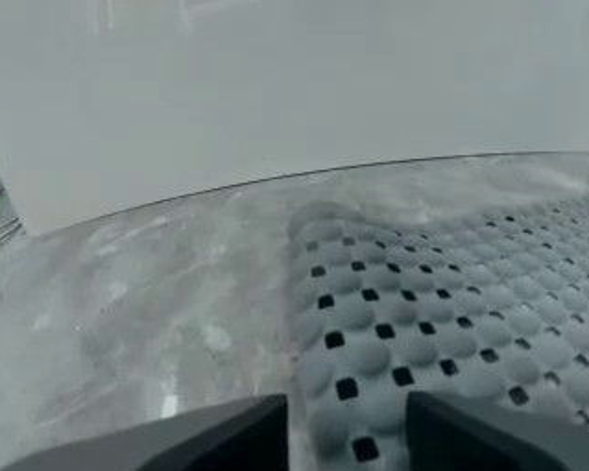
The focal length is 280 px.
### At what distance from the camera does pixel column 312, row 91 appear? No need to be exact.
Maybe 40 centimetres.

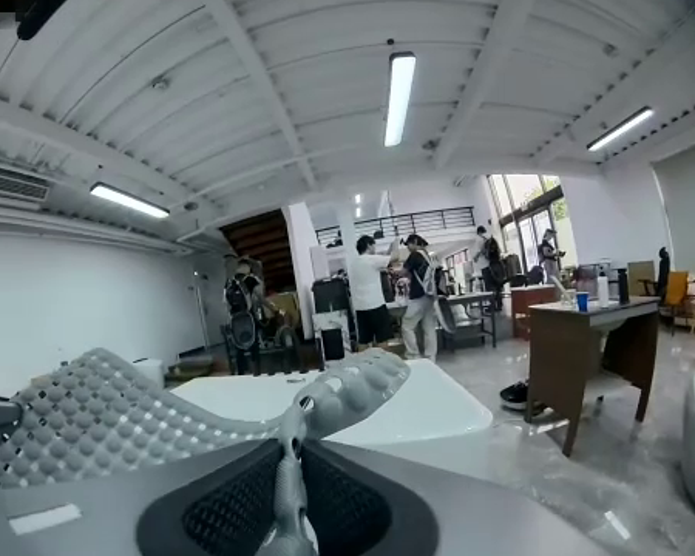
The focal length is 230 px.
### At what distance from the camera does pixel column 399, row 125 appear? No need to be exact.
Maybe 217 centimetres.

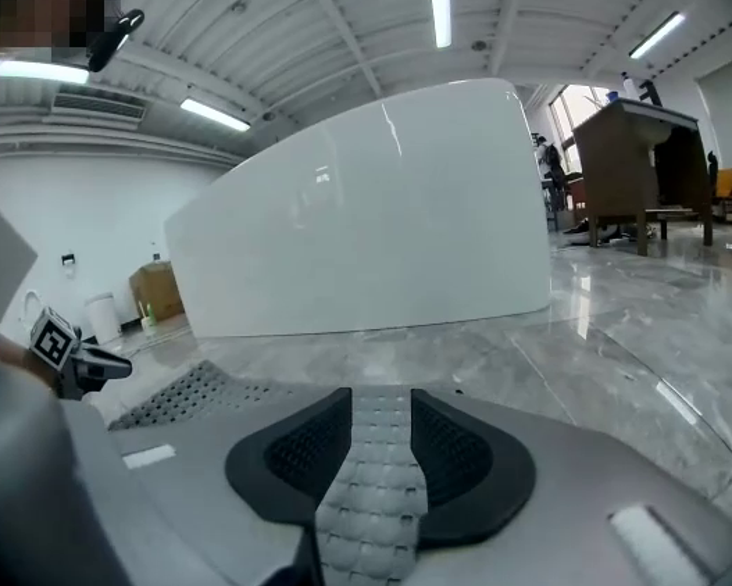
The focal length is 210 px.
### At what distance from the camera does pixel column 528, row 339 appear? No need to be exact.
Maybe 31 centimetres.

